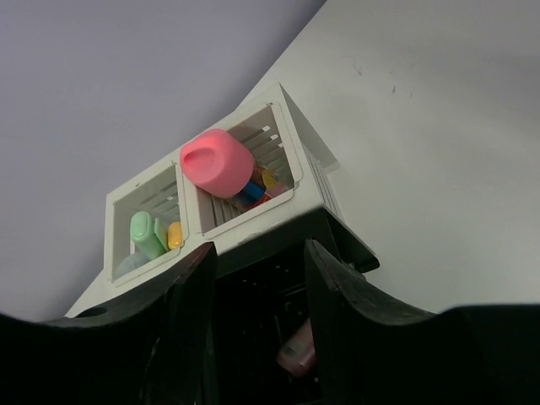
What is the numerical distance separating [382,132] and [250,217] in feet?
0.637

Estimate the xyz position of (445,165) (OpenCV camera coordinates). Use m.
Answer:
(0.152, -0.034, 0.290)

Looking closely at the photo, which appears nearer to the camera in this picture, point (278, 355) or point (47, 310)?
point (278, 355)

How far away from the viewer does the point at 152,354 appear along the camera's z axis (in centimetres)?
6.9

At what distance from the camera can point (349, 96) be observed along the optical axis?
0.372 metres

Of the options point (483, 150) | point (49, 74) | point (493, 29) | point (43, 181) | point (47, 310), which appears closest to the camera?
point (483, 150)

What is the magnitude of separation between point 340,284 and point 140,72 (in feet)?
1.270

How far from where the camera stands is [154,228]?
0.223 m

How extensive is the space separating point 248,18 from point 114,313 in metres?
0.442

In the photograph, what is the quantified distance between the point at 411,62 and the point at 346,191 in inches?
6.17

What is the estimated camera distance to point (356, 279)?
0.096 m

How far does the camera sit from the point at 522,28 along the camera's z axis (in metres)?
0.303

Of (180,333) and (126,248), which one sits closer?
(180,333)

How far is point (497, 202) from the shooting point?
25.9 centimetres

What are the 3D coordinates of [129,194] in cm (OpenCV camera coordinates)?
(-12.3, -0.9, 28.6)

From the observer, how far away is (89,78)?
362 mm

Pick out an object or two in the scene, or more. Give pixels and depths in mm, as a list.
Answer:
- white box (245, 221): 209 mm
- green marker (145, 235): 218 mm
- big pink marker (218, 163): 213 mm

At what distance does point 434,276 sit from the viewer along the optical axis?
262 millimetres
